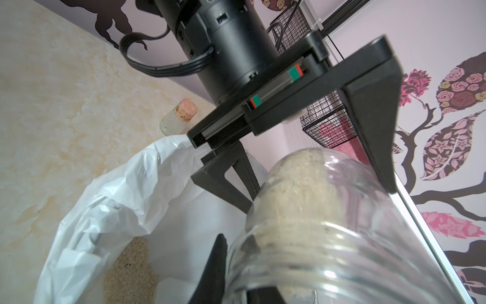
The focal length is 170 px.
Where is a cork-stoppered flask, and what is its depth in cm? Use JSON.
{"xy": [178, 118], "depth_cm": 45.7}
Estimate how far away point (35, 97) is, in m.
0.32
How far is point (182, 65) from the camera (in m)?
0.11
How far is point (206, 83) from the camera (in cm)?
12.1
